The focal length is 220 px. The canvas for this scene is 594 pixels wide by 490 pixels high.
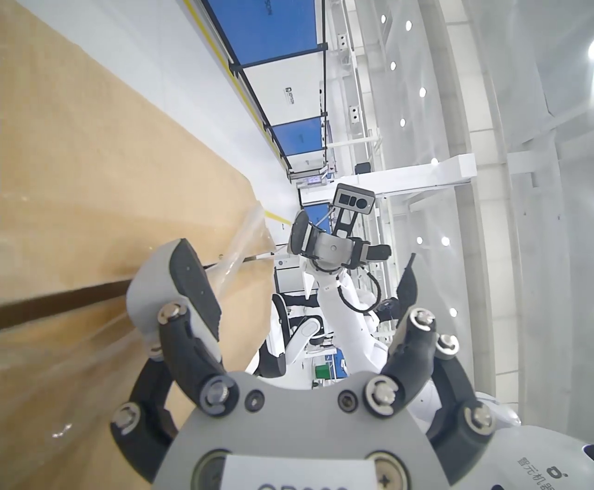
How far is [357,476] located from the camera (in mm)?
47

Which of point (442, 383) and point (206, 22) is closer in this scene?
point (442, 383)

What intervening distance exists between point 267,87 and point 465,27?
5511 millimetres

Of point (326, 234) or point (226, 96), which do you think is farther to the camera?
point (226, 96)

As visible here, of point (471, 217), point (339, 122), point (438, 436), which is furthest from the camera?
point (339, 122)

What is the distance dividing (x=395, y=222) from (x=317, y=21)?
5.771 meters

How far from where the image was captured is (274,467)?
0.049 meters

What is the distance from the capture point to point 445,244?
5874 mm

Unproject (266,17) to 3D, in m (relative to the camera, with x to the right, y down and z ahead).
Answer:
(-0.336, -2.115, 1.927)

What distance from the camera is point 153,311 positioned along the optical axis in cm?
7.7

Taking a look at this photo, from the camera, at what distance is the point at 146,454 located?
58mm

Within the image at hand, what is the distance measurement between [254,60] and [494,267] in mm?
5950

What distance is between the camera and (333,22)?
18.018 ft

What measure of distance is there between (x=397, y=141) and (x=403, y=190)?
237.7 centimetres

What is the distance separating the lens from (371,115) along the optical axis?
703.1 cm

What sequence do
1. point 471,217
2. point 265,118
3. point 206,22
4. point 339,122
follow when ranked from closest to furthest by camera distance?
point 206,22 < point 265,118 < point 471,217 < point 339,122

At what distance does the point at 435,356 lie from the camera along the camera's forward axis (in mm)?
78

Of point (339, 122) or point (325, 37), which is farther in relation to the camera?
point (339, 122)

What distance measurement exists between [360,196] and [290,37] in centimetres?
272.5

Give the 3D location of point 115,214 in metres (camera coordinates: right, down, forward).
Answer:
(-0.095, -0.016, 0.109)

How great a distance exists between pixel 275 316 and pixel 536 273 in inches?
213.52

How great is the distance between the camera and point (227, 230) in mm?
220

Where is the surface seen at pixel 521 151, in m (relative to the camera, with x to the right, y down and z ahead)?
(4.536, -1.943, 4.229)
